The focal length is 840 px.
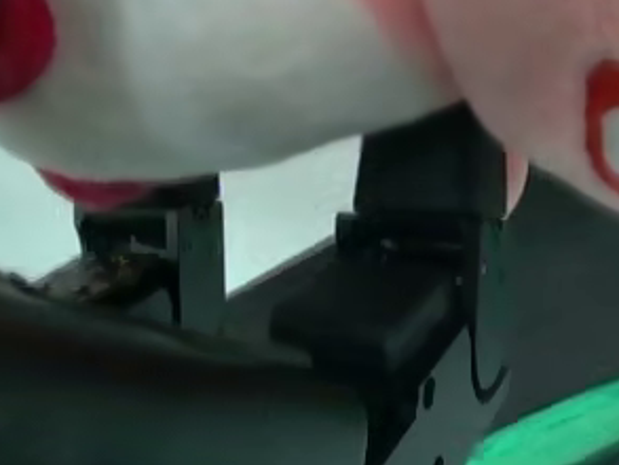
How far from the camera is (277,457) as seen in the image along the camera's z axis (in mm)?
79

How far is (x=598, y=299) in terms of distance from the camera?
706mm

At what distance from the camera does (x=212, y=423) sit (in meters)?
0.07

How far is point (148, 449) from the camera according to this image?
68 millimetres

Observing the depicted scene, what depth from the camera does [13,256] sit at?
15.12 inches

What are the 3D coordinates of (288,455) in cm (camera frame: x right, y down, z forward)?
(-0.2, 2.1, 8.0)

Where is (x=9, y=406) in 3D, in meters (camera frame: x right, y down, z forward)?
(-0.021, 0.012, 0.061)

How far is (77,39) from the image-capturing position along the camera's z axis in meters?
0.08

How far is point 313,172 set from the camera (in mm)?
423

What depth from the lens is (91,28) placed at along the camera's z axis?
0.270 ft

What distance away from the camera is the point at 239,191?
41.2 centimetres
